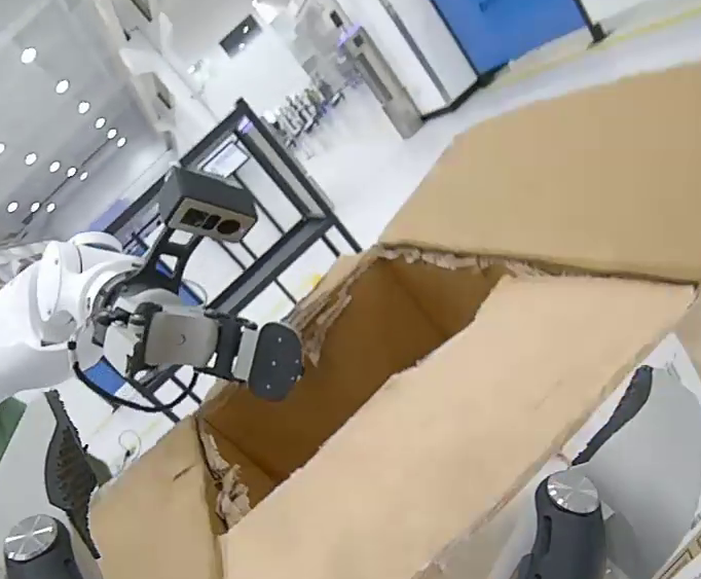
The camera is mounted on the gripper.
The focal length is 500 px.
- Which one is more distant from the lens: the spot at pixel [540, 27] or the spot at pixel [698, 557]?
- Looks like the spot at pixel [540, 27].
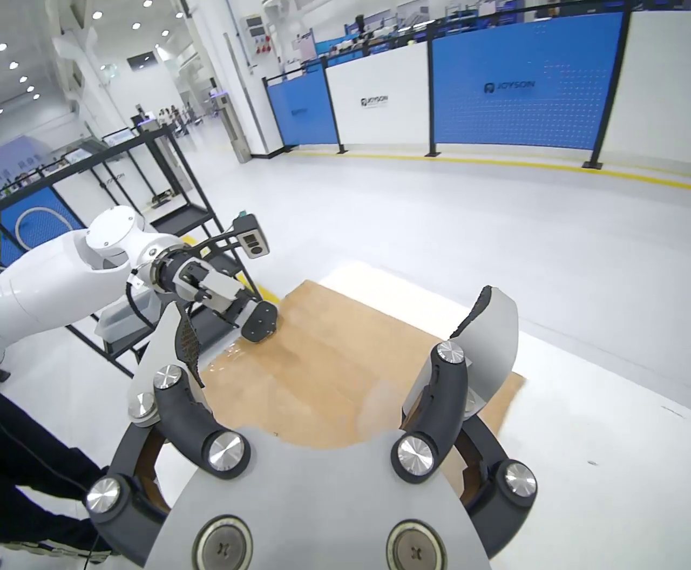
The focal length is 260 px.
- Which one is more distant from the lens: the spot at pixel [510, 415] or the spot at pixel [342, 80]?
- Looks like the spot at pixel [342, 80].
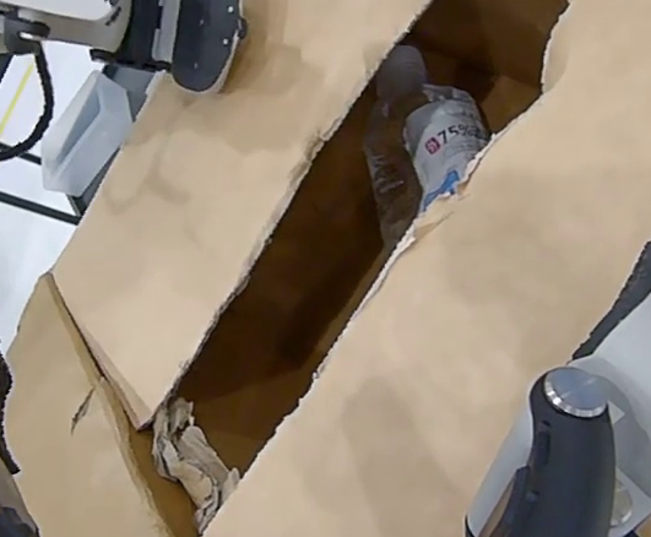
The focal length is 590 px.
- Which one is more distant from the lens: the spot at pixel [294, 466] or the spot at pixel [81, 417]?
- Looks like the spot at pixel [81, 417].
